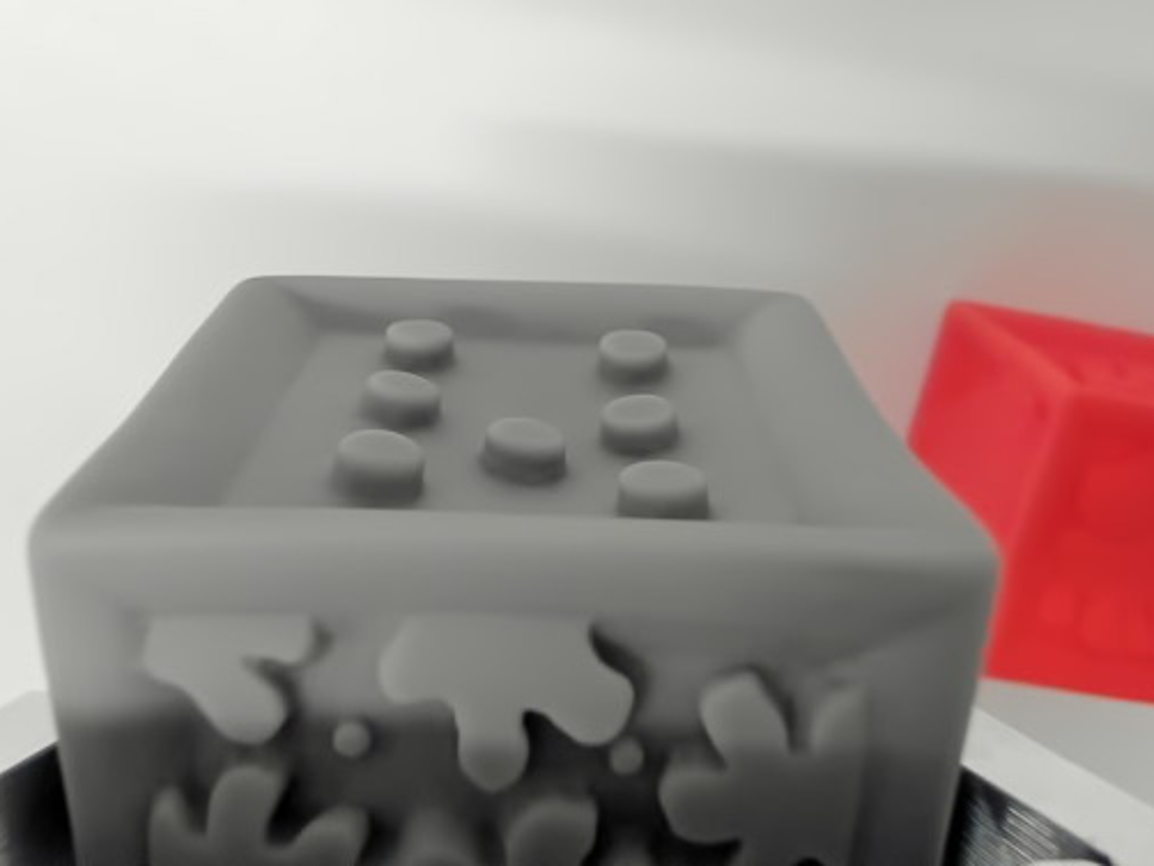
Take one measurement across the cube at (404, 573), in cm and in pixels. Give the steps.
Real size ≈ 5.8 cm
Edge pixels: (33, 573), (994, 573)
Size in the image = 994 − 33 = 961 px
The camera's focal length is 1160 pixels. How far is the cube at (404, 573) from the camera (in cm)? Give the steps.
Depth = focal length × real size / size in the image = 1160 × 5.8 / 961 = 7.0 cm
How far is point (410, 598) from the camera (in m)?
0.07
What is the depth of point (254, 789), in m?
0.07
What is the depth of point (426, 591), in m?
0.07
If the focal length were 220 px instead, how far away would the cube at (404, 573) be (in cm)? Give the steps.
Depth = focal length × real size / size in the image = 220 × 5.8 / 961 = 1.3 cm
